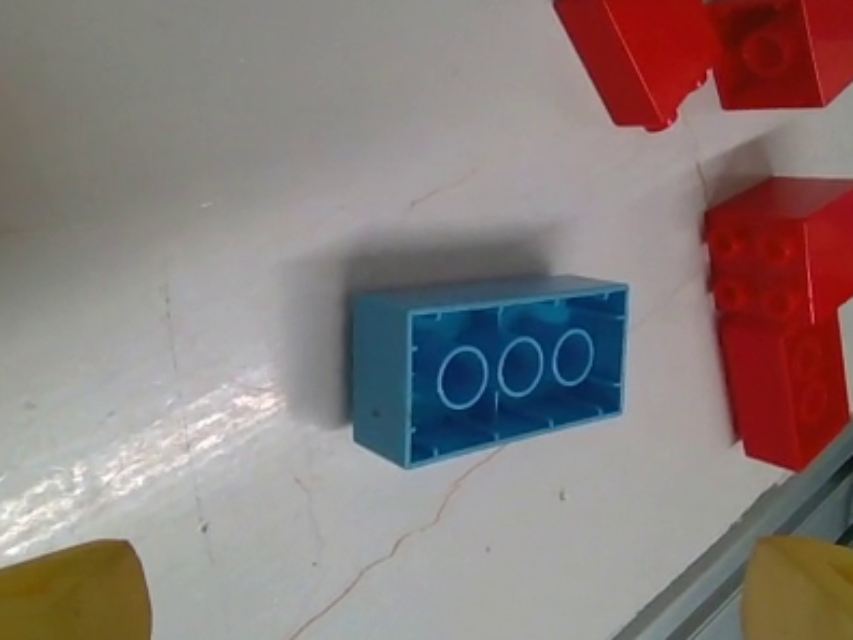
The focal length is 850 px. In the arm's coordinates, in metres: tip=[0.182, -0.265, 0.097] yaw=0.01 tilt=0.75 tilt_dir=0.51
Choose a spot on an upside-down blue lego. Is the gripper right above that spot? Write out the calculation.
Upside-down blue lego: pixel (490, 369)
Going straight down, the gripper lands at: (166, 423)
Gap right in the picture ≈ 0.061 m
Gap up in the picture ≈ 0.003 m
Picture right, in the arm's axes = (cos(yaw), sin(yaw)) = (cos(0.01), sin(0.01)) = (1.000, 0.010)
Picture up, in the arm's axes = (-sin(yaw), cos(yaw)) = (-0.010, 1.000)
Move = gap right × picture right + gap up × picture up = 0.061 × (1.000, 0.010) + 0.003 × (-0.010, 1.000) = (0.061, 0.004) m
Target = tip + move = (0.182, -0.265) + (0.061, 0.004) = (0.243, -0.261) m
Distance to move = √(0.061² + 0.004²) = 0.061 m
Lined up (within 0.02 m)? 0.061 ≥ 0.02, so no
